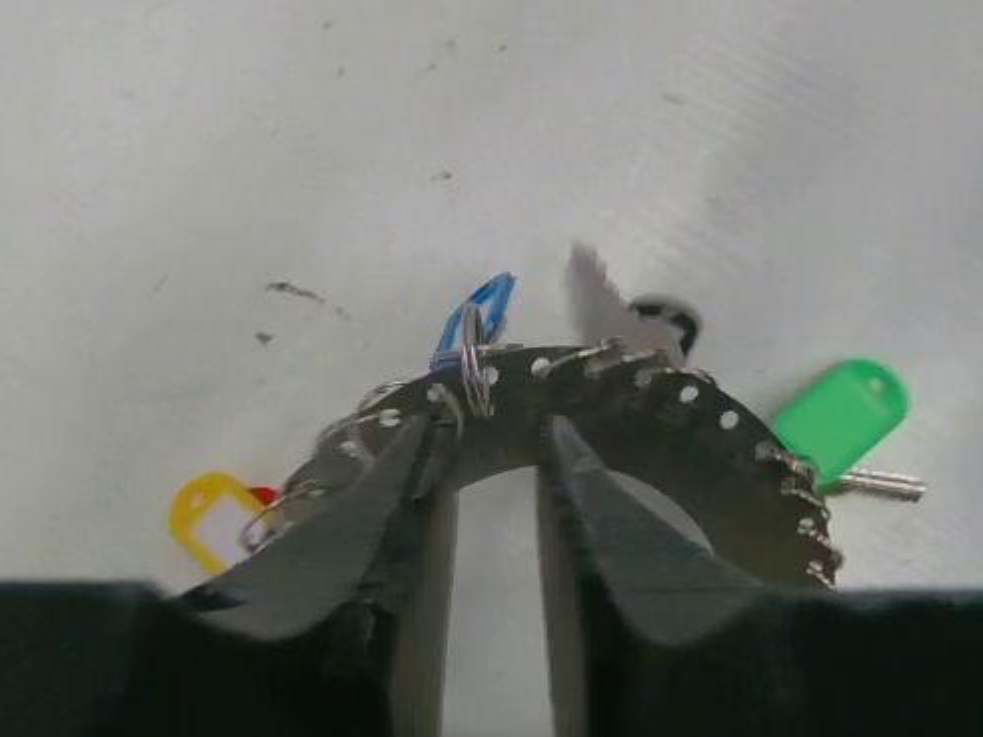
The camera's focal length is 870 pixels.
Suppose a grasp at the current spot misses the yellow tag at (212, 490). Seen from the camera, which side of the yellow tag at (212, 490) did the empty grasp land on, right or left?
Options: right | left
right

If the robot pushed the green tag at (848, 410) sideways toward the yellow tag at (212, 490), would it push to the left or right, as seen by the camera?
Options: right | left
left

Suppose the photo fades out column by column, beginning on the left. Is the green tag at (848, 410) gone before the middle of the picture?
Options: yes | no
no

